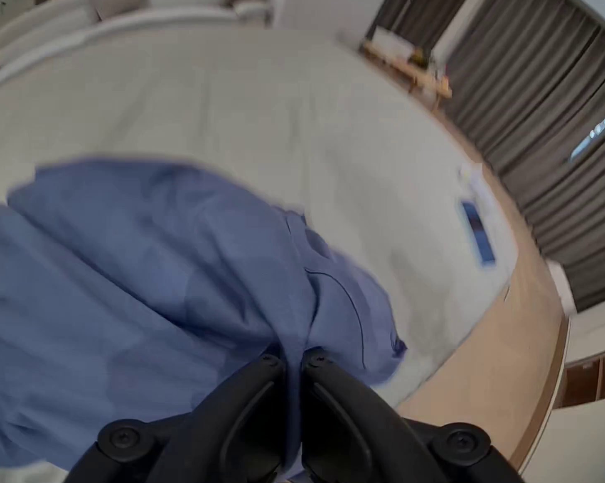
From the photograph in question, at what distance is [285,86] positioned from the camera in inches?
15.61

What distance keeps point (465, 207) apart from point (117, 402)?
1.894 feet

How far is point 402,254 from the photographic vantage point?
28.8cm

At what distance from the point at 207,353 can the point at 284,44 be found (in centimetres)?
79.7

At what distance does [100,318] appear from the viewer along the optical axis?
13.1 centimetres

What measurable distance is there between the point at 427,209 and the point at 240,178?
289mm

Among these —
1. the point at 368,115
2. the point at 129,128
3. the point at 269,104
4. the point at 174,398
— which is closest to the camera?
the point at 174,398

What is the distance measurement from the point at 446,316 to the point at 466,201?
27.5 centimetres

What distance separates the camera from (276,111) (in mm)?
344

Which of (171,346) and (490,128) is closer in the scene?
(171,346)

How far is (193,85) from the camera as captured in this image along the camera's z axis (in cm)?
32.7

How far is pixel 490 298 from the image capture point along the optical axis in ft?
1.06

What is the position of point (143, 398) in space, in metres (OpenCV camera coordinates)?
(-0.114, 0.113, 0.118)

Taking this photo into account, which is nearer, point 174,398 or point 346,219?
point 174,398

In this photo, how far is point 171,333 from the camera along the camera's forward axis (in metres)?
0.14

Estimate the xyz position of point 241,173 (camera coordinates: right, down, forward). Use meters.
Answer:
(-0.071, -0.080, 0.264)

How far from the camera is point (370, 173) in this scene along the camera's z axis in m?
0.34

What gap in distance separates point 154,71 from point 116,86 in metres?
0.08

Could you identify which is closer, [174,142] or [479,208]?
[174,142]

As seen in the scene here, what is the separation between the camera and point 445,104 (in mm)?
2173

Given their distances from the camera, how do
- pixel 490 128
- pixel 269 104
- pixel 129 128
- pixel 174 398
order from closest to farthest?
pixel 174 398
pixel 129 128
pixel 269 104
pixel 490 128

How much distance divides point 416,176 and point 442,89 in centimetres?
147.6

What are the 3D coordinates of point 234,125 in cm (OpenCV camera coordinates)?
(-9.6, -16.5, 30.0)
